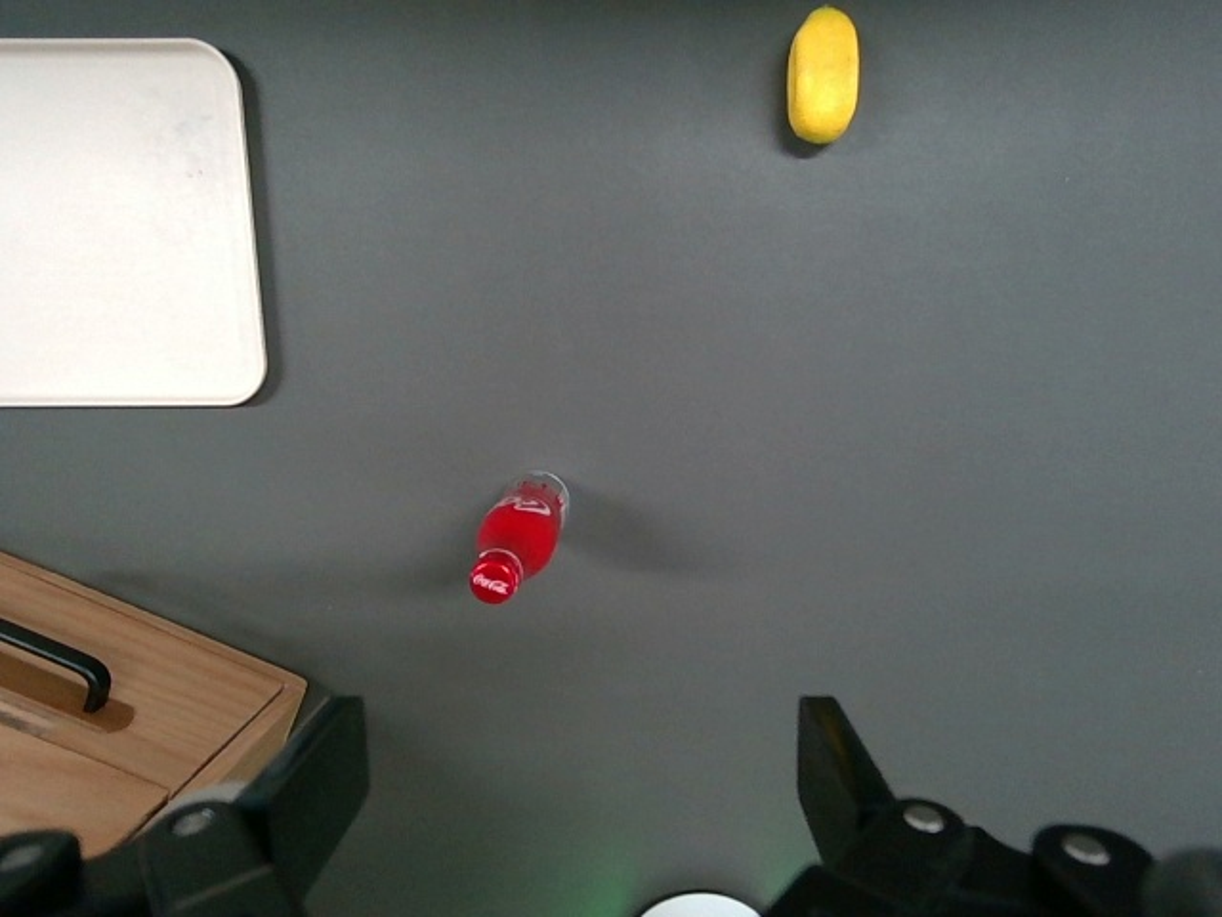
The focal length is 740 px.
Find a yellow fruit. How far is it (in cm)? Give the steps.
Position in the image: (821, 75)
Edge pixels: (785, 76), (860, 76)
Span in pixels = 860 - 785 = 75 px
True span ~ 5.1 cm
Distance = focal length * true span / span in pixels = 740 * 5.1 / 75 = 50.3 cm
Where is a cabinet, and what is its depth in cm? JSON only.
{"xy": [172, 700], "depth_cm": 54.9}
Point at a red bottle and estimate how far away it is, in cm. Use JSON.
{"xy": [518, 545], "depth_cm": 45.9}
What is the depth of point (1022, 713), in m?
0.644
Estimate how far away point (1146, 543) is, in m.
0.616
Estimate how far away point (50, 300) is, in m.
0.578
